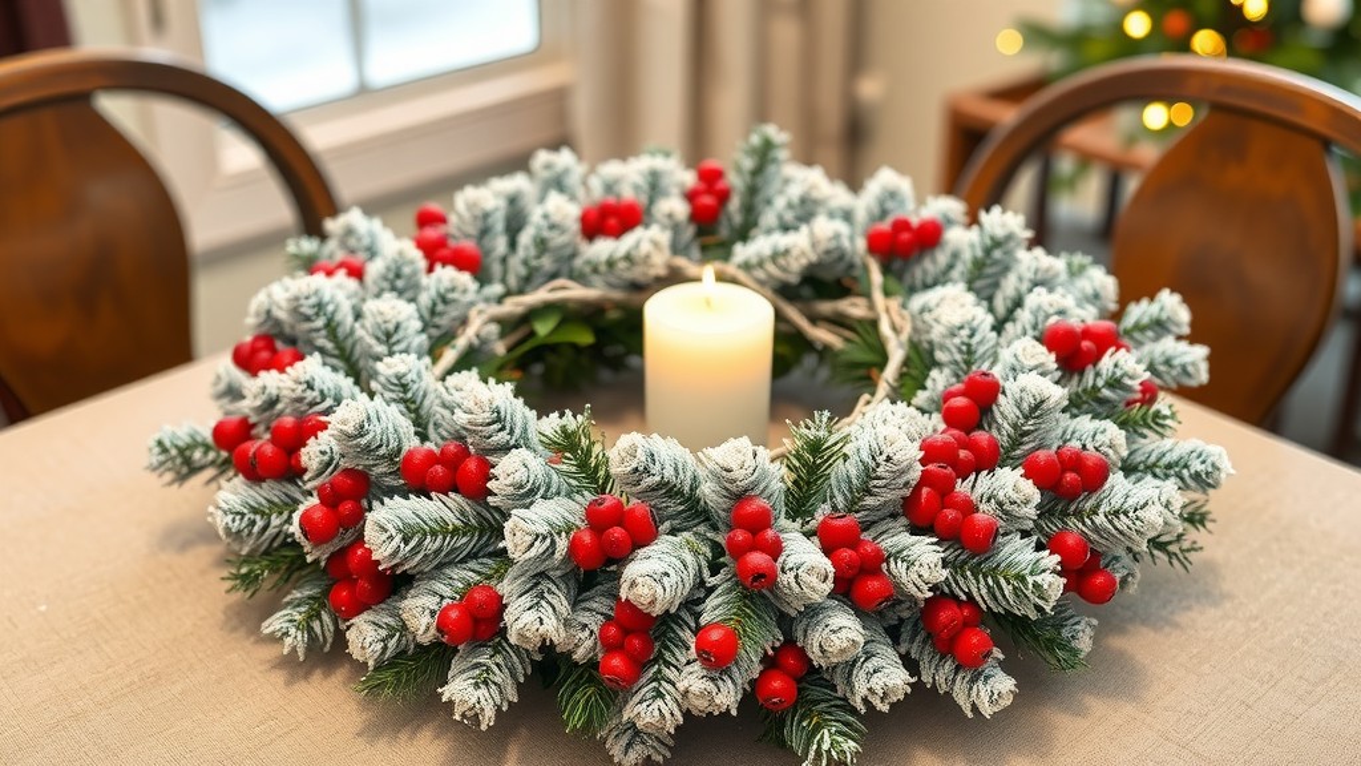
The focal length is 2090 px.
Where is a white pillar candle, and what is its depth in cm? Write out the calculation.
Location: (707, 363)
Edge pixels: (705, 269), (711, 446)
Span in pixels = √((711 - 705)² + (446 - 269)²) = 177 px
True span ≈ 10.0 cm
Distance from the camera = focal length × true span / span in pixels = 2090 × 10.0 / 177 = 118.1 cm
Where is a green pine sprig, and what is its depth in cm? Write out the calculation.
Location: (408, 673)
Edge pixels: (359, 693), (456, 652)
Span in pixels = √((456 - 359)² + (693 - 652)²) = 105 px
True span ≈ 5.3 cm
Distance from the camera = focal length × true span / span in pixels = 2090 × 5.3 / 105 = 105.5 cm
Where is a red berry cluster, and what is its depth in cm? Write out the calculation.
Location: (855, 561)
Edge pixels: (828, 515), (880, 607)
Span in pixels = √((880 - 828)² + (607 - 515)²) = 106 px
True span ≈ 5.2 cm
Distance from the camera = focal length × true span / span in pixels = 2090 × 5.2 / 106 = 102.5 cm
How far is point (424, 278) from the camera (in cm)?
124.7
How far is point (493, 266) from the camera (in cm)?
131.0
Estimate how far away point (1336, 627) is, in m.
1.13
